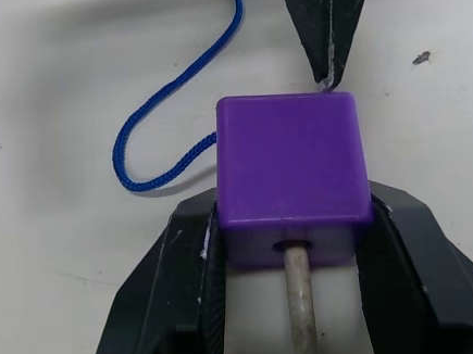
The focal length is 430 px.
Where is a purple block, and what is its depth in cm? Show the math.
Pixel: (293, 182)
Edges: (217, 183), (366, 177)
Apparent size = √((366 - 217)² + (183 - 177)²) = 149 px
True size ≈ 2.8 cm
Distance from the camera = focal length · true size / apparent size = 430 · 2.8 / 149 = 8.1 cm
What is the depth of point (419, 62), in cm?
12.3
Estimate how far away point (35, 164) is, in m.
0.109
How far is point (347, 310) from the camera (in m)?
0.089
